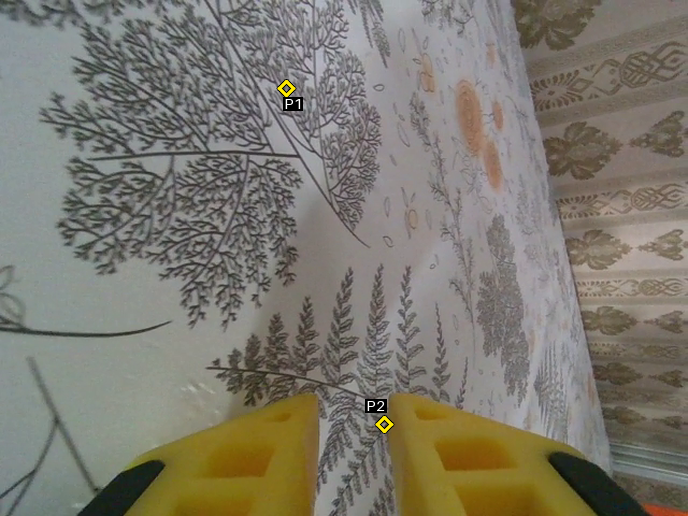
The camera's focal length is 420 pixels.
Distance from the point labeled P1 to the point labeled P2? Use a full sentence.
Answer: The 3D distance between the point labeled P2 and the point labeled P1 comes to 10.8 cm.
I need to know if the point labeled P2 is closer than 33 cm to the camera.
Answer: yes
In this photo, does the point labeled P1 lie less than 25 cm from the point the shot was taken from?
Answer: yes
